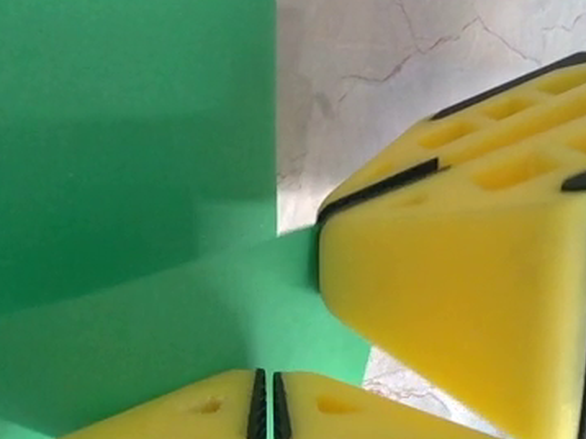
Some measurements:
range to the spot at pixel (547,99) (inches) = 4
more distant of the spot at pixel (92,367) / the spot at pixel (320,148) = spot at pixel (320,148)
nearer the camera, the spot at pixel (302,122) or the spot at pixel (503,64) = spot at pixel (302,122)
